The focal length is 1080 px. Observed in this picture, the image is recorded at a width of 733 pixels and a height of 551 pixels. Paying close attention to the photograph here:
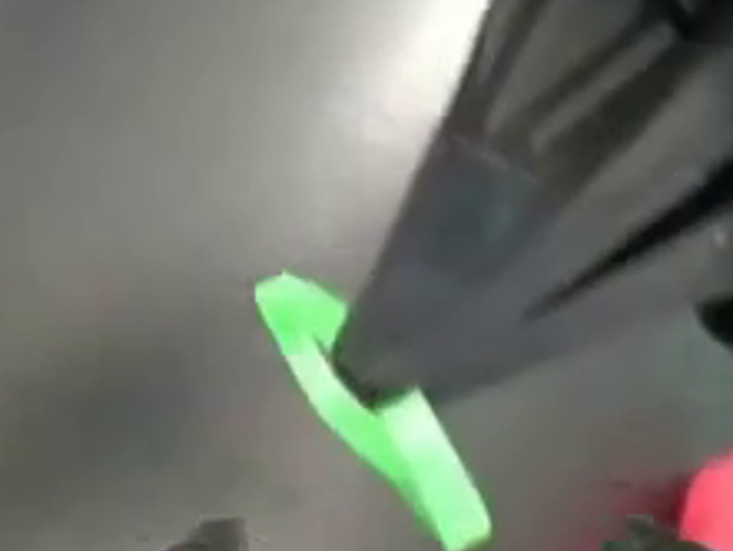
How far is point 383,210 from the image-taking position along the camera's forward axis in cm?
36.2

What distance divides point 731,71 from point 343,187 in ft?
0.736

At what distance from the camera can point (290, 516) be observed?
0.306m

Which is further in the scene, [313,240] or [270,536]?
[313,240]

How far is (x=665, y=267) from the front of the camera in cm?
15.2

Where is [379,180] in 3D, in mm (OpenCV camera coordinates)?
(4, -30, 365)

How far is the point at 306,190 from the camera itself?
0.347 metres

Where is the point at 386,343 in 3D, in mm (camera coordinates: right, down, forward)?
(2, 9, 146)

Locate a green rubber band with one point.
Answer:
(376, 429)

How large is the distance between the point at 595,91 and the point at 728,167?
0.023m

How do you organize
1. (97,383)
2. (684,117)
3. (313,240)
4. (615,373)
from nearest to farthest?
1. (684,117)
2. (97,383)
3. (313,240)
4. (615,373)

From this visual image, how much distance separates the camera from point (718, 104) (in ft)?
0.459

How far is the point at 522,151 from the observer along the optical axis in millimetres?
151

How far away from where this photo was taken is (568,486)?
366 mm

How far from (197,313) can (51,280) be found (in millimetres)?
43

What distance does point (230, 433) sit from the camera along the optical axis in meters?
0.305

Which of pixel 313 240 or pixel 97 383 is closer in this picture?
pixel 97 383

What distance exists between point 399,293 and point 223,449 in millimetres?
166
